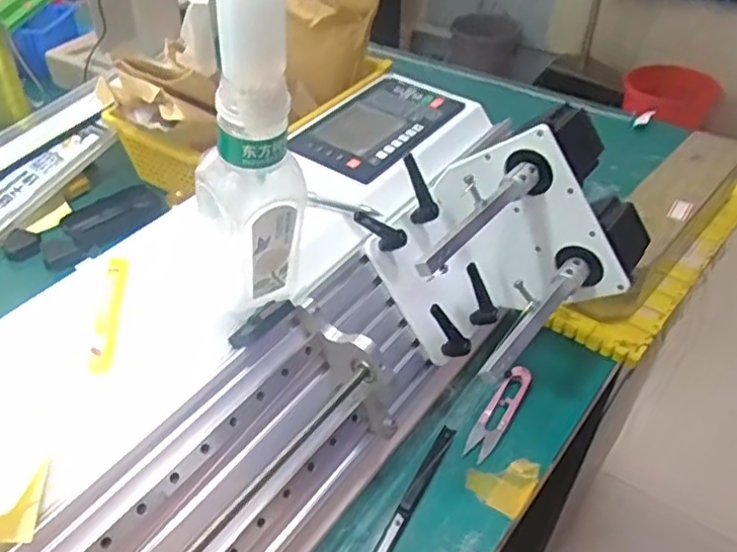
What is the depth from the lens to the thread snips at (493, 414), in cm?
53.4
